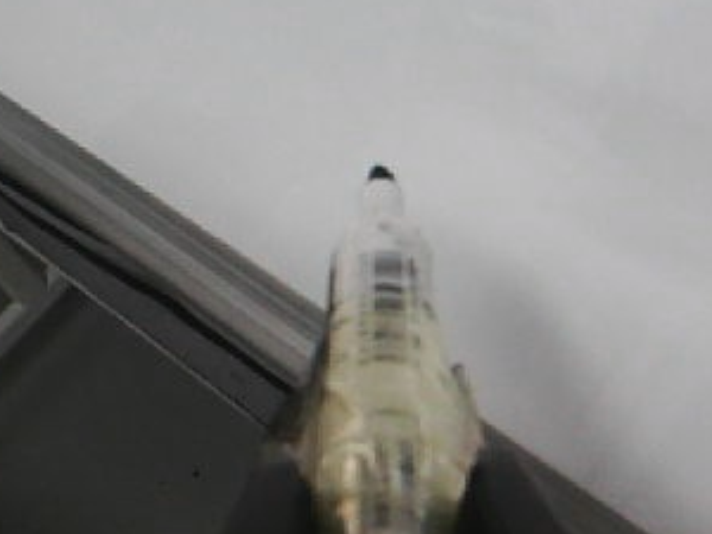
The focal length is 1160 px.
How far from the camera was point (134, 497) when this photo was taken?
117.8 centimetres

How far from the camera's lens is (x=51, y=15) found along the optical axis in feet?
1.04

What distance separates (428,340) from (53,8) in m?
0.21

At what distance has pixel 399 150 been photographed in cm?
25.0

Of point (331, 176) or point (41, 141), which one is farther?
point (41, 141)

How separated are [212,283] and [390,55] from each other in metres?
0.09

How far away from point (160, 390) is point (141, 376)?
29 mm

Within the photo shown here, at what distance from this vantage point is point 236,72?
0.908 feet

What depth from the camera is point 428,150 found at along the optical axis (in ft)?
0.80

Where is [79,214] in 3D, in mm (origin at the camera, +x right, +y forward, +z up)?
(-76, 321, 14)

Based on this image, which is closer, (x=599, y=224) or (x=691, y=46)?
(x=691, y=46)

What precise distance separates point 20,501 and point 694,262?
3.594 feet

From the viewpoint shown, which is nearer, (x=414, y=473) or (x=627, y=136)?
(x=414, y=473)

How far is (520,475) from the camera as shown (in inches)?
4.31

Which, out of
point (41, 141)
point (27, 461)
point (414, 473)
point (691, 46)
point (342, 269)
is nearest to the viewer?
point (414, 473)

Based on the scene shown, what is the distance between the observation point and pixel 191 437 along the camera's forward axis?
1.20 meters

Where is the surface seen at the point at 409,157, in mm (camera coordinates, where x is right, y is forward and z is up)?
(12, 249, 24)

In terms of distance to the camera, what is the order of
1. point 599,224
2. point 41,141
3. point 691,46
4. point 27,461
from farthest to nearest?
point 27,461, point 41,141, point 599,224, point 691,46

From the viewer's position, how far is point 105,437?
1.22 metres

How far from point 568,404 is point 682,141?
6.6 cm

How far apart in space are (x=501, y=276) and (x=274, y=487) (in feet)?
0.47

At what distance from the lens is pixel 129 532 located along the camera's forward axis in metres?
1.16

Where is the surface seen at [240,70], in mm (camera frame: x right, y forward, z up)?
(-27, 275, 47)
